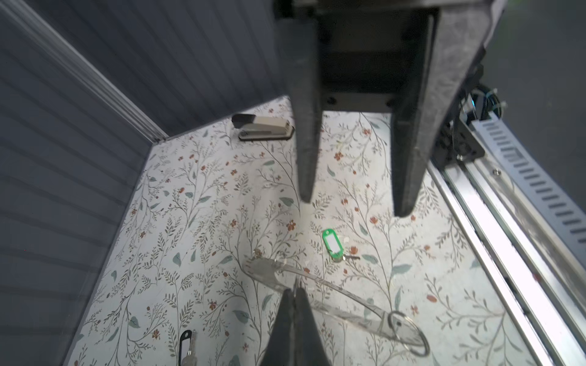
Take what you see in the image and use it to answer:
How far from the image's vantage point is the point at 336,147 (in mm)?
435

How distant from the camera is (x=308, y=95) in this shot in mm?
95

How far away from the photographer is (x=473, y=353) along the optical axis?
0.227m

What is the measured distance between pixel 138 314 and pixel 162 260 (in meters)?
0.094

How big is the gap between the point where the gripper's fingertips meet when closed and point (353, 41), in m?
0.122

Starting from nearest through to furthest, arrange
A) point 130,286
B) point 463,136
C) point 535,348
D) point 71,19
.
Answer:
point 535,348, point 463,136, point 130,286, point 71,19

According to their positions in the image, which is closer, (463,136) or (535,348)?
(535,348)

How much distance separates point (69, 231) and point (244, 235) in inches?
16.25

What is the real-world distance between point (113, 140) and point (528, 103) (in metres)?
0.958

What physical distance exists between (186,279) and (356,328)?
31.1 cm

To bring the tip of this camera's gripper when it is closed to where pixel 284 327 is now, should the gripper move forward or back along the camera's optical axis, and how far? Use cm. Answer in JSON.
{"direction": "back", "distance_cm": 2.3}

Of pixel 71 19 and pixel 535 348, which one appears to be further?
pixel 71 19

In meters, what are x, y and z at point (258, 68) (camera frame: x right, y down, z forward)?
(-0.102, -0.309, 0.594)

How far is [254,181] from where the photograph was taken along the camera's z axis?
0.460 meters

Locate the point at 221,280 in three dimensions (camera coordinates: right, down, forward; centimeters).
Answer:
(-12.8, 16.3, 36.6)

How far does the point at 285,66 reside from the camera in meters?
0.097

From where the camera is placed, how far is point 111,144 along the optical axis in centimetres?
59.0

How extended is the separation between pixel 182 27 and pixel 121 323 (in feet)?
2.026

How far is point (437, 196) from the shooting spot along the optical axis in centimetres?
32.1

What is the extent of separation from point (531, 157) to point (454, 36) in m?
0.371

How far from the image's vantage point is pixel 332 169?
410 mm

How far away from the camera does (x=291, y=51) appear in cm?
9.6

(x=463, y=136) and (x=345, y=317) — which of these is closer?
(x=345, y=317)

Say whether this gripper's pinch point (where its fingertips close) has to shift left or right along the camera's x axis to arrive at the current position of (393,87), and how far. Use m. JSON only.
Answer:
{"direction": "right", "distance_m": 0.063}

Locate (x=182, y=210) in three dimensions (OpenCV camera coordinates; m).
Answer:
(-0.262, 0.061, 0.487)

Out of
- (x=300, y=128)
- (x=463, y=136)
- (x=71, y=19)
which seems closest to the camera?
(x=300, y=128)

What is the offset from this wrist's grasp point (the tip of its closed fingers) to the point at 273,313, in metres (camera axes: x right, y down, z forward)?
(-0.029, 0.134, 0.218)
